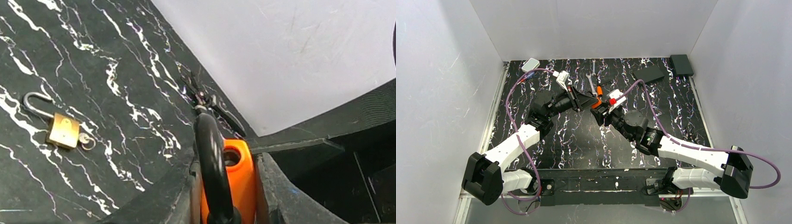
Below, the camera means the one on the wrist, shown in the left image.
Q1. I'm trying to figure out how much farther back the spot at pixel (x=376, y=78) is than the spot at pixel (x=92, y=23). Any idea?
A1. 8.8 centimetres

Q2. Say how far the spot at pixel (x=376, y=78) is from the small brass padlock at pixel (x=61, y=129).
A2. 54.7 centimetres

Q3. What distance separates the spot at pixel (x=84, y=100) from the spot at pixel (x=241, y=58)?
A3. 36.2 centimetres

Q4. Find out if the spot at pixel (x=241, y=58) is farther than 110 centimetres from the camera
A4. Nope

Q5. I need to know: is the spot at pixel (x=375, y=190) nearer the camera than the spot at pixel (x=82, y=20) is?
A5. Yep

